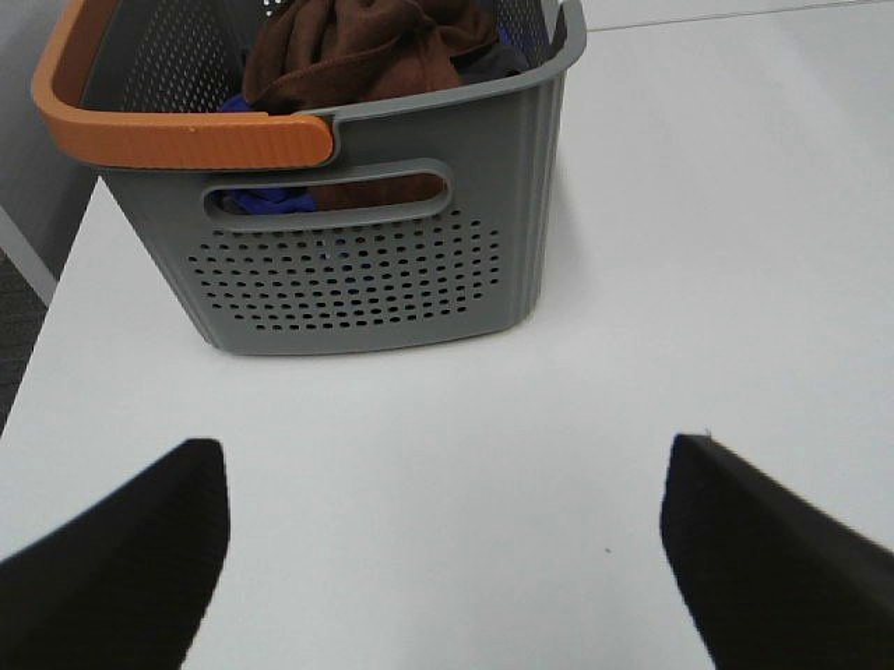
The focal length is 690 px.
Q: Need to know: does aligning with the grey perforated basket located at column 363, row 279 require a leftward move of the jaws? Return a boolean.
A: True
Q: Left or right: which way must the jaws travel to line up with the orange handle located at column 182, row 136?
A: left
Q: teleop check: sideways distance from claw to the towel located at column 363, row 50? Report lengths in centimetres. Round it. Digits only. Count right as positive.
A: -4
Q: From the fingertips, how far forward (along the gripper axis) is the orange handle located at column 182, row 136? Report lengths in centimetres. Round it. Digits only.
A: 21
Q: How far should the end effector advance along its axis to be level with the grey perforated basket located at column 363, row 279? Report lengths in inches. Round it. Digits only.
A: 11
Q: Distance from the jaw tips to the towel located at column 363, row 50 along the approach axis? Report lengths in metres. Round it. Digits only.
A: 0.34
